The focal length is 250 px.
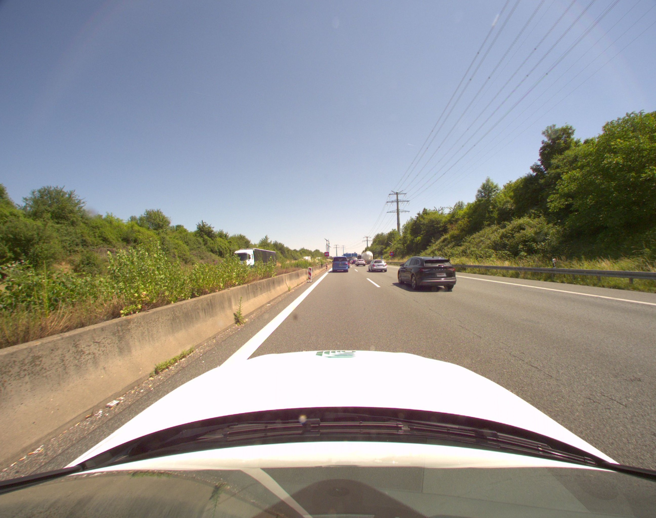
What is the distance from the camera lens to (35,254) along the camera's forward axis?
19.3 meters

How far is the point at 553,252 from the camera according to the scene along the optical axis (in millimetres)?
18959

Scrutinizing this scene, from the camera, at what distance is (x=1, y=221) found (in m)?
20.1

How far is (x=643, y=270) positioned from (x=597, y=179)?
926 cm

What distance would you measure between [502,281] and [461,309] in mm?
9851

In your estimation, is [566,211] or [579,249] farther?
[566,211]

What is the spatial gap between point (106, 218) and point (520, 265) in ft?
151

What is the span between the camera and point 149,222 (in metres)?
41.0

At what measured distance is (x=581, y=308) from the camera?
22.9ft

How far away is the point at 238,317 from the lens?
589 cm

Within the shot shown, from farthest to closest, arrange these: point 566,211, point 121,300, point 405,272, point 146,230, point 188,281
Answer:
point 146,230 > point 566,211 > point 405,272 > point 188,281 > point 121,300

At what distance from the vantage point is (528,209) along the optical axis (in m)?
29.4

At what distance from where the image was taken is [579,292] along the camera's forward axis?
9.88 m

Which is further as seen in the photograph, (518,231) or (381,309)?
(518,231)

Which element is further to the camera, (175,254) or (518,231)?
(175,254)

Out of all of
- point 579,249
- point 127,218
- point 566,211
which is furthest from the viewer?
point 127,218

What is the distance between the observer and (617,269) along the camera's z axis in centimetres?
1252

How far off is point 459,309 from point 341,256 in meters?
22.0

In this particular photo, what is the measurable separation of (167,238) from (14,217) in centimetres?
1906

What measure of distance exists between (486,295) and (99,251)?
3757cm

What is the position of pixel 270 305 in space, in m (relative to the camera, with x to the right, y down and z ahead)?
(-2.11, 1.60, 8.30)

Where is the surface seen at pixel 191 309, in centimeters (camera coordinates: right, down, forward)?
(-256, 94, 446)

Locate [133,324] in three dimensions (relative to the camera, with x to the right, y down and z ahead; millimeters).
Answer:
(-2614, 866, 3229)
